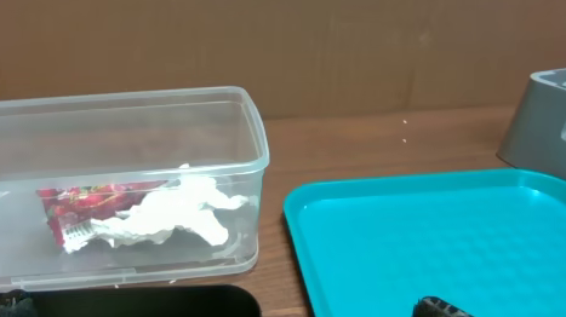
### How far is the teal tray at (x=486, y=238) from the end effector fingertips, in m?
0.357

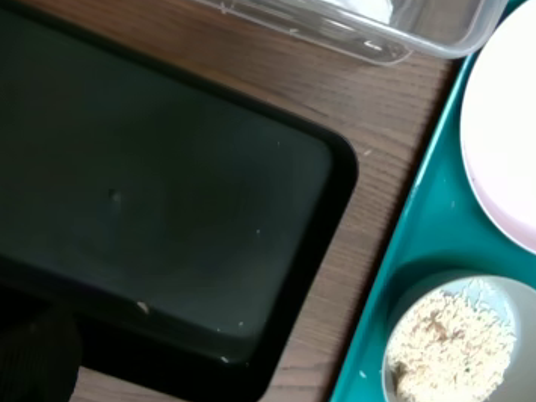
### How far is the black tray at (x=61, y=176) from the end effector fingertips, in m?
0.271

